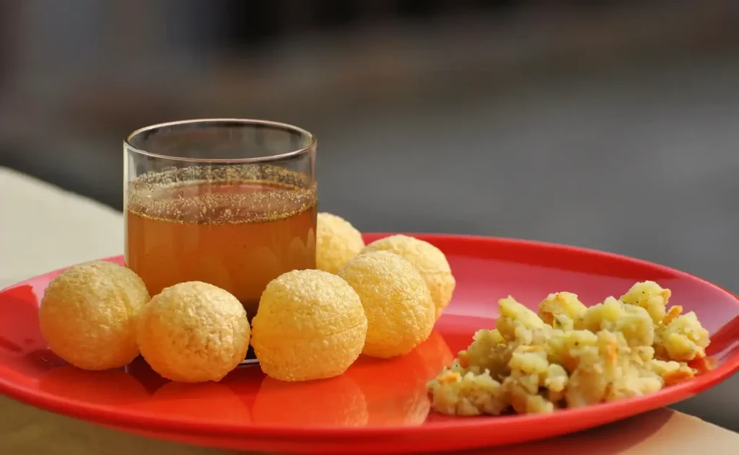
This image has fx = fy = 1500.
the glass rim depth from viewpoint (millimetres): 557
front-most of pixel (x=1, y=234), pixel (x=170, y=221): pixel (x=170, y=221)
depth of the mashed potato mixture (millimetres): 513
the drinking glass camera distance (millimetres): 580
